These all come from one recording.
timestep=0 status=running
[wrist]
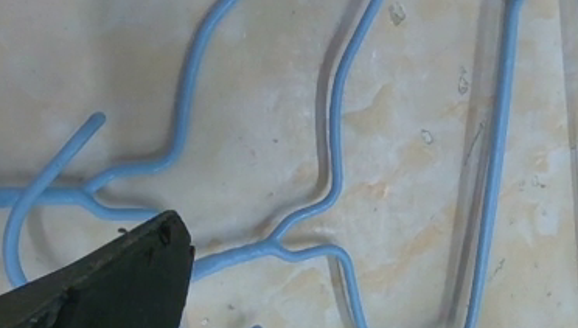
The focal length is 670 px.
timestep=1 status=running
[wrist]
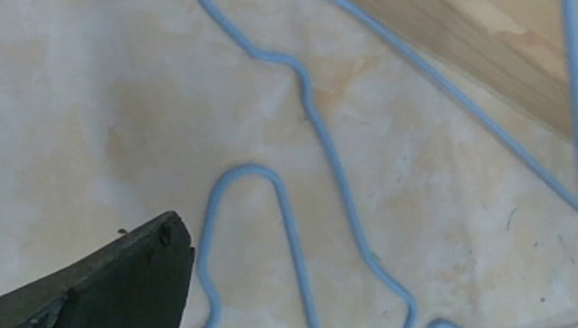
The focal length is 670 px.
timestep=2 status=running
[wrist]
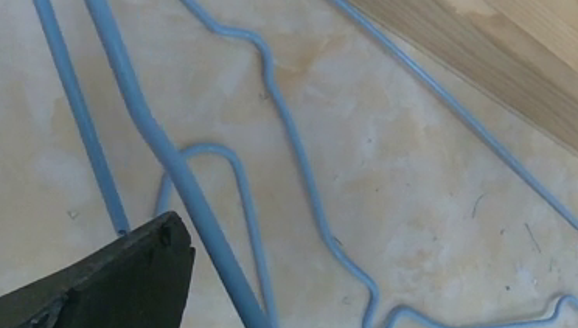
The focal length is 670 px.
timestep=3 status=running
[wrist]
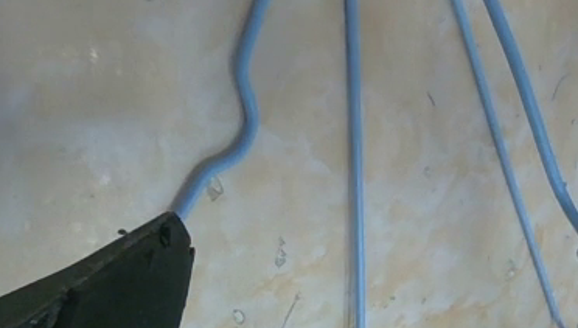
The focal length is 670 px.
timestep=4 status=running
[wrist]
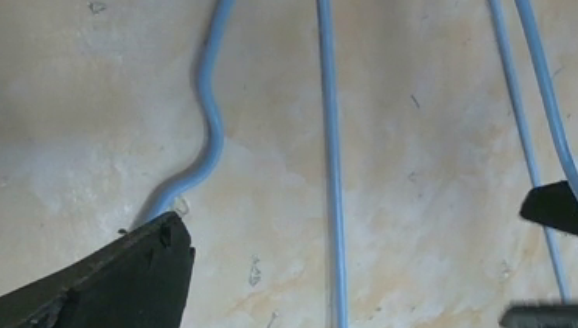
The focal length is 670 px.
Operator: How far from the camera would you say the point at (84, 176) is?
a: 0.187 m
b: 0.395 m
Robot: a
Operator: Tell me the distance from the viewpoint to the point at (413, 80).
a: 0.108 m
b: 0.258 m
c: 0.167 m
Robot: b
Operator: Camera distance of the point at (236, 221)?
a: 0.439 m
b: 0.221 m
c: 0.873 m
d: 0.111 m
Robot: b
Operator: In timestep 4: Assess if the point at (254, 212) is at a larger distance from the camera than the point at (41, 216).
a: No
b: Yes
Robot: b
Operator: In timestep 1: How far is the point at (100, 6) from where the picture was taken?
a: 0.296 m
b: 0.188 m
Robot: a
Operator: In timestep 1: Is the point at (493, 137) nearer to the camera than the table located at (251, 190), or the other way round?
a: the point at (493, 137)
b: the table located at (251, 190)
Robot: b
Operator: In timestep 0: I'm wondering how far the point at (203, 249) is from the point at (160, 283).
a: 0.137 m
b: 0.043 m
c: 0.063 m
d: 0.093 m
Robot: d
